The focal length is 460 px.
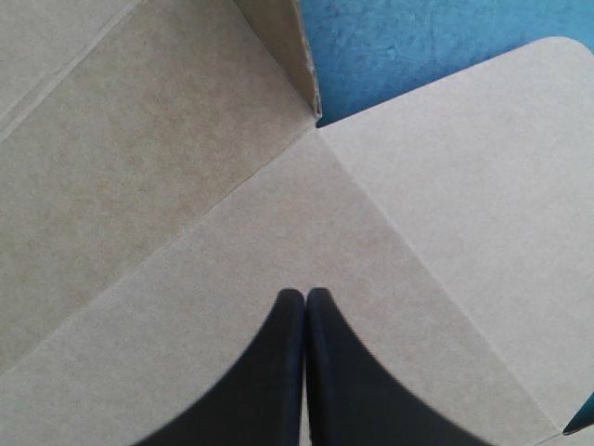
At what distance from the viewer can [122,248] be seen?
210 mm

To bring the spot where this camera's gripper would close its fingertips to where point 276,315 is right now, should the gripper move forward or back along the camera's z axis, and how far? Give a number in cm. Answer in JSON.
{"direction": "back", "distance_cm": 2.1}

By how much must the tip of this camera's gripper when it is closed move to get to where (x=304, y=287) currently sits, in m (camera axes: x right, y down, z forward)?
(0.003, 0.006, 0.080)

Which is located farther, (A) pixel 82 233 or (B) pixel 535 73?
(A) pixel 82 233

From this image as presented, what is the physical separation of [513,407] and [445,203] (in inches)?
4.15

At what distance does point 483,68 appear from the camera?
7.11 inches

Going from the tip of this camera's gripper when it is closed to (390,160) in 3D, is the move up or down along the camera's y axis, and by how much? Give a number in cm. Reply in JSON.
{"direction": "up", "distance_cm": 4.9}

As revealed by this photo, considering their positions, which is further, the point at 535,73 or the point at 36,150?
the point at 36,150

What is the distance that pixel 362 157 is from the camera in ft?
0.62

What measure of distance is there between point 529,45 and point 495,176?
53 millimetres

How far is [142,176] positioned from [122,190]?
1.2 centimetres

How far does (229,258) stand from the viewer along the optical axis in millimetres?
203

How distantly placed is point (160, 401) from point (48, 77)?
0.532 ft

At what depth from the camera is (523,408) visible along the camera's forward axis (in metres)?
0.22

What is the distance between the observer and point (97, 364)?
0.22 m

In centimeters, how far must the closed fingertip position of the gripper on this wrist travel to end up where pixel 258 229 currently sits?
8.2

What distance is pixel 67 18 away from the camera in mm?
212

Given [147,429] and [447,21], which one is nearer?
[447,21]

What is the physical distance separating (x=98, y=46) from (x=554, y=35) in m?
0.20

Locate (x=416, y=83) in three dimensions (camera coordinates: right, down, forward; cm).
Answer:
(5.2, -5.1, 20.0)

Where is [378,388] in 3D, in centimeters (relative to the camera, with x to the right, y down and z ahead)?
(1.3, 3.0, 7.5)

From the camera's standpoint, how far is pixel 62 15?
0.21 meters

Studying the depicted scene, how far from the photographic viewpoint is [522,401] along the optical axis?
0.22m

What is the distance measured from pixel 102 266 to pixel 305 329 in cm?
14.6

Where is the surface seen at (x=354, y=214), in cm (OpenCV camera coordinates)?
(2.5, 0.5, 19.5)
